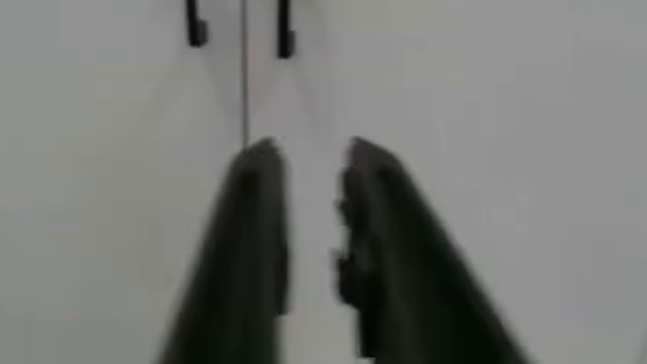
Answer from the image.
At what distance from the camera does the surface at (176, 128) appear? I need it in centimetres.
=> About 68.6 centimetres
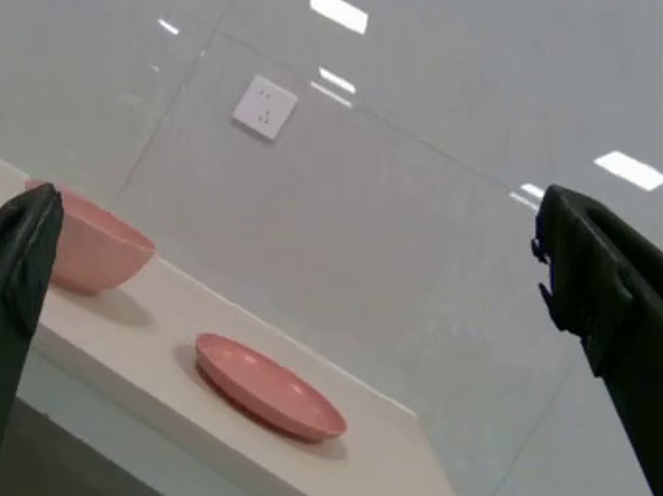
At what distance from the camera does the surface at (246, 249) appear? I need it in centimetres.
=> About 106.4 centimetres
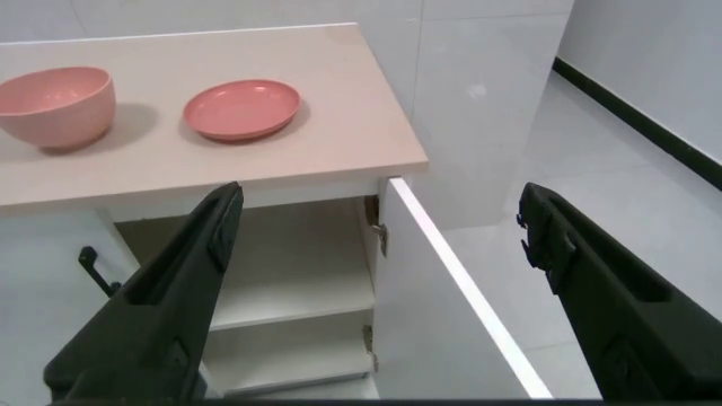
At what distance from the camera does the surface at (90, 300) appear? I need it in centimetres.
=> About 55.6 centimetres
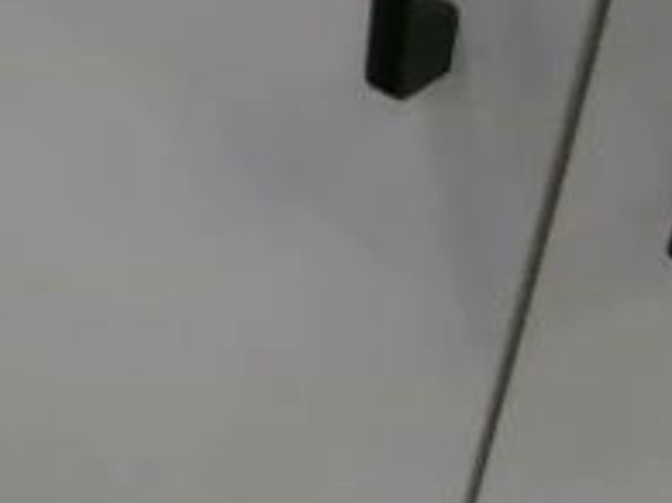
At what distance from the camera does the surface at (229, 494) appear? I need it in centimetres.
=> About 47.0 centimetres
